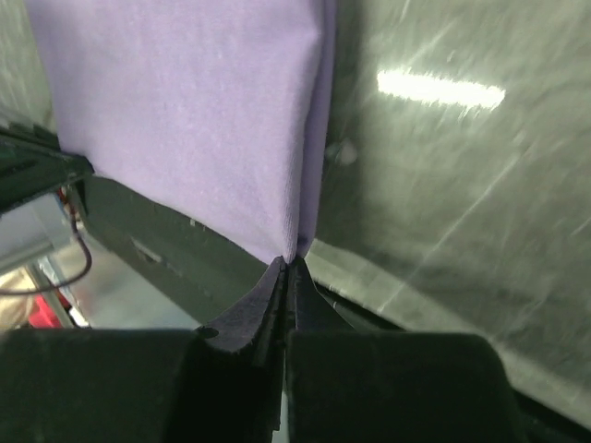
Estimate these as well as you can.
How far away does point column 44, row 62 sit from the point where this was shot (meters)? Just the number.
0.253

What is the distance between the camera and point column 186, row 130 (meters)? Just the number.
0.180

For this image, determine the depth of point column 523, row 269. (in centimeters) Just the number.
11.2

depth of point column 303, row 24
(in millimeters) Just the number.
115

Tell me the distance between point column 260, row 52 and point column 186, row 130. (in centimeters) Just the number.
6.8

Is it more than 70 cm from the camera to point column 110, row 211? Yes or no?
No

